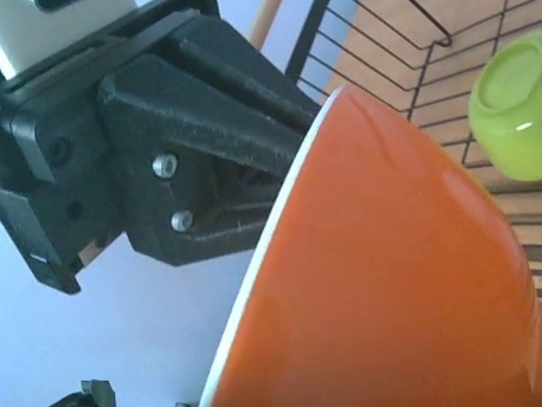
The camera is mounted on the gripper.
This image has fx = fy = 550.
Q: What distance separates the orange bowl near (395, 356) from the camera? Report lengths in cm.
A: 7.0 centimetres
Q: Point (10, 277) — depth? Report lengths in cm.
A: 71.9 centimetres
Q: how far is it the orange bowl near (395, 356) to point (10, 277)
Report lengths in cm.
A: 73.6 centimetres
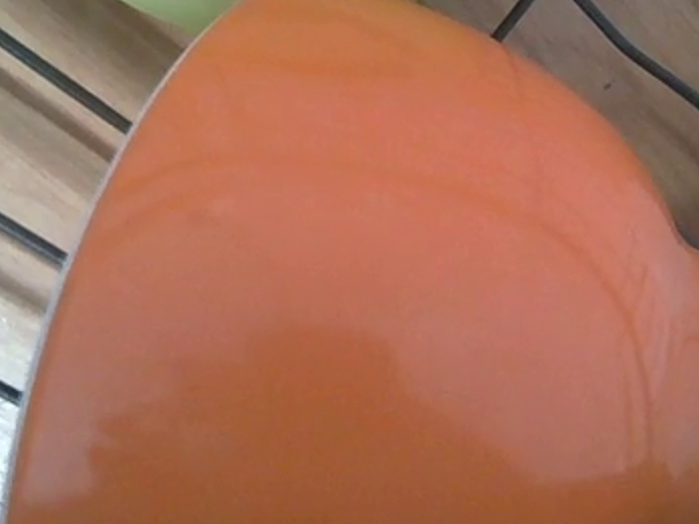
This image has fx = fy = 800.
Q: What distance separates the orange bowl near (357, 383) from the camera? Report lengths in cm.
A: 7.6 centimetres
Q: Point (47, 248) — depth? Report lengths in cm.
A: 16.8 centimetres
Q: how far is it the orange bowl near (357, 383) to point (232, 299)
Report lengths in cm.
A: 1.4 centimetres
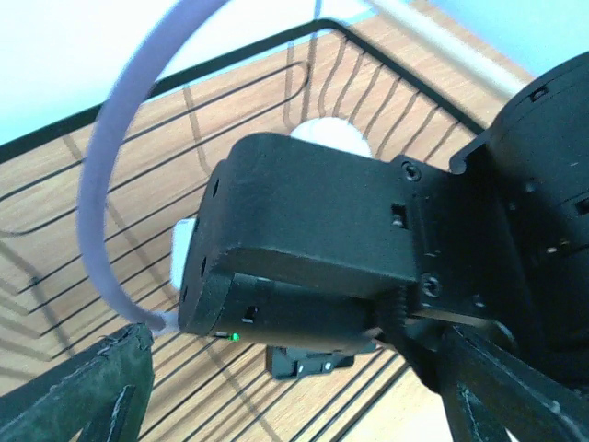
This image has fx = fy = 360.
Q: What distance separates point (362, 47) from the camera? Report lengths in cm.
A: 39.5 centimetres
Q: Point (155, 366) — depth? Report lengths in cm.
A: 34.7 centimetres
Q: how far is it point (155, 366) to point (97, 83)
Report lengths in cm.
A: 37.1 centimetres
